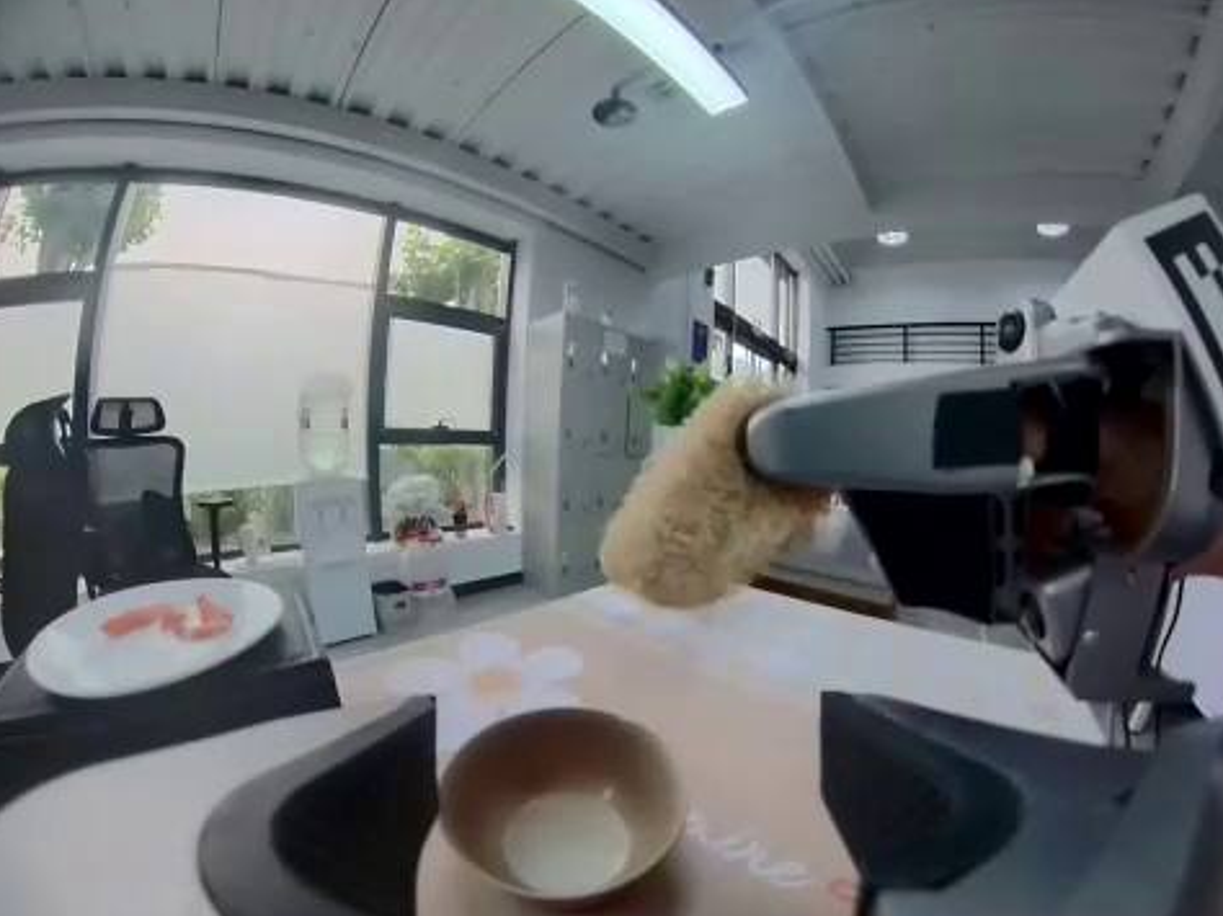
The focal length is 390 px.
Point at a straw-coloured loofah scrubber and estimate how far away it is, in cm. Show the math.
Pixel: (700, 527)
Opposite edges: (663, 450), (771, 558)
Apparent size = sqrt((771 - 663)**2 + (558 - 450)**2) = 153 px
True size ~ 5.1 cm
Distance from the camera = focal length * true size / apparent size = 390 * 5.1 / 153 = 13.0 cm
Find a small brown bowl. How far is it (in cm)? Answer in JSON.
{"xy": [561, 806], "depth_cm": 17.6}
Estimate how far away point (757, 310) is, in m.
5.61
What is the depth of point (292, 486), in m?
1.87
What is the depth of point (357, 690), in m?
0.26
